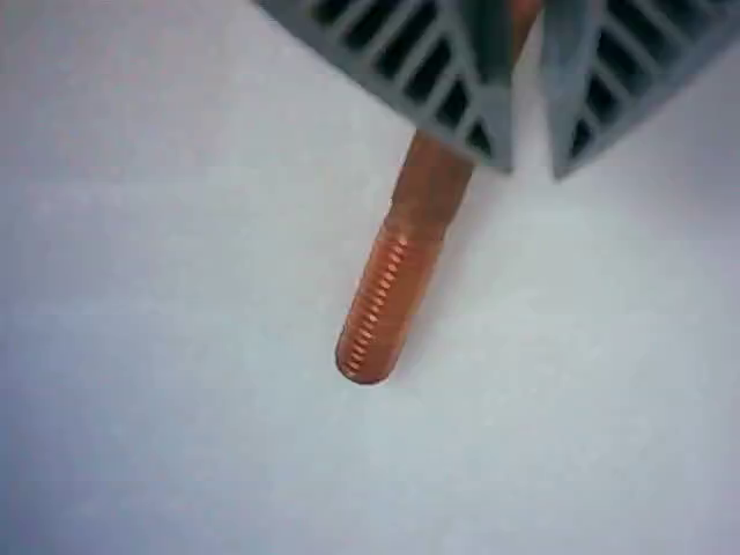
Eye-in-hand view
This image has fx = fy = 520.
Tell me how far into the scene point (186, 438) sits, measured from the camera. Answer in m.
0.150 metres, roughly.
So how far away from us is point (671, 525) in this picture (m)?
Around 0.157 metres.
point (355, 456) further than 0.3 metres from cam
nope
Find the distance between point (347, 518) and point (671, 525). Answer in m.
Around 0.097 metres, point to point.
what is distance of point (175, 442) to the camera
Answer in m.
Depth: 0.150 metres.
Depth reading at point (347, 518) (m)?
Maybe 0.149 metres.
What distance separates point (162, 408) from the camera (m)?
Looks like 0.152 metres.
